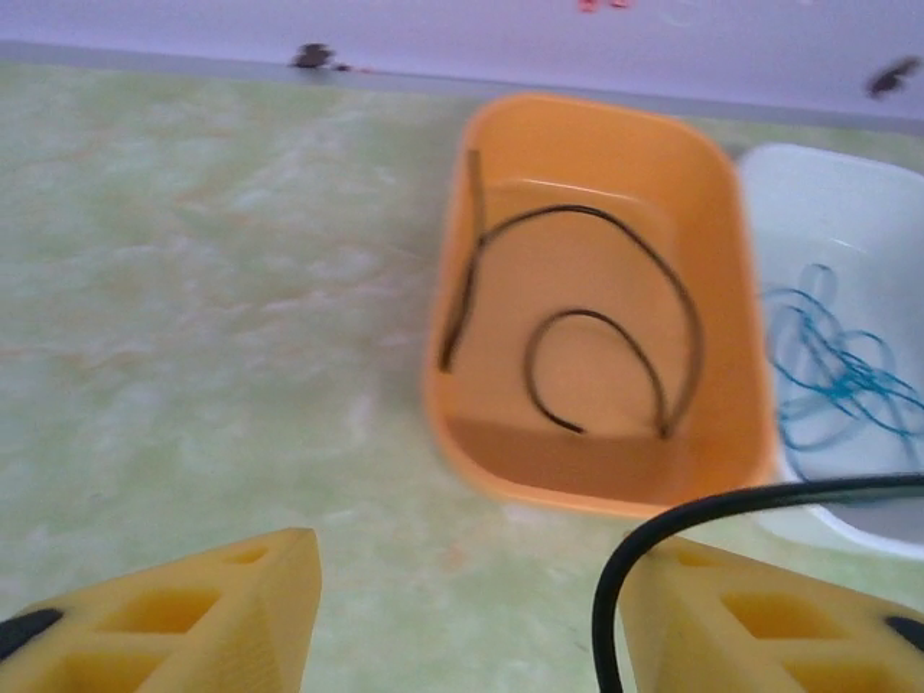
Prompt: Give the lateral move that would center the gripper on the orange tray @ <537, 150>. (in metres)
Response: 0.042 m to the right

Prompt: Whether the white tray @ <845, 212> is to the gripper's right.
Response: yes

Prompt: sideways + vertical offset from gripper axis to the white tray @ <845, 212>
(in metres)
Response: 0.258 m to the right / 0.037 m down

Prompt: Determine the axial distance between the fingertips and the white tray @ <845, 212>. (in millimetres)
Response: 321 mm

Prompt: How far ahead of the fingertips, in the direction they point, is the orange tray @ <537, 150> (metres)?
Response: 0.313 m

